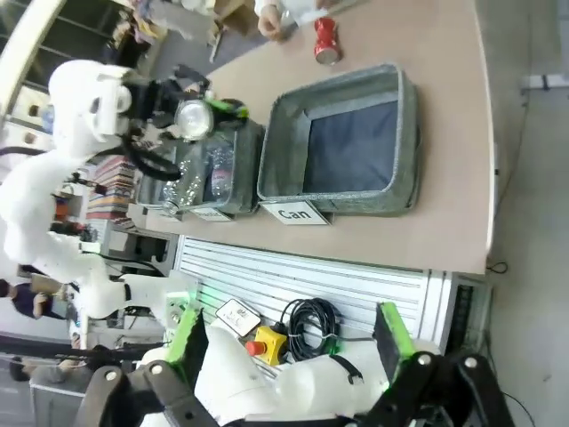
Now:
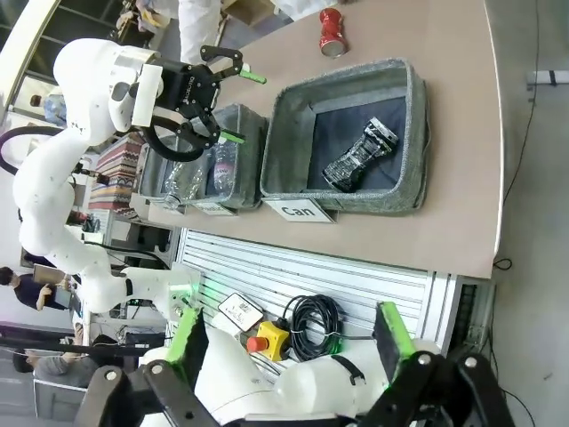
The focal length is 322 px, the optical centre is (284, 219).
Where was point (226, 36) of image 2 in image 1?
[222, 47]
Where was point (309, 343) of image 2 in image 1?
[307, 347]
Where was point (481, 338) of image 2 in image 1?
[478, 341]
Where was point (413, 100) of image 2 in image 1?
[405, 103]
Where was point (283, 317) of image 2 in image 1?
[280, 321]
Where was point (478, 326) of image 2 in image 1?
[475, 330]
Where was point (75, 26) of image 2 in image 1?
[72, 36]
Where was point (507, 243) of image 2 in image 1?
[502, 246]
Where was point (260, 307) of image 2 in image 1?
[257, 312]
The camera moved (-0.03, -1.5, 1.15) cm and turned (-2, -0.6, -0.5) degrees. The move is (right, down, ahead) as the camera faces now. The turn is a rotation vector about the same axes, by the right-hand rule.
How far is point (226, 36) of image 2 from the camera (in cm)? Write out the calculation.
Match in image 1: (222, 47)
Lens distortion: too large to triangulate
Depth by eye ≈ 278.9 cm
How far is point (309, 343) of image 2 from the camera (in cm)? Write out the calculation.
Match in image 1: (307, 347)
Lens distortion: too large to triangulate
Depth by eye ≈ 70.2 cm
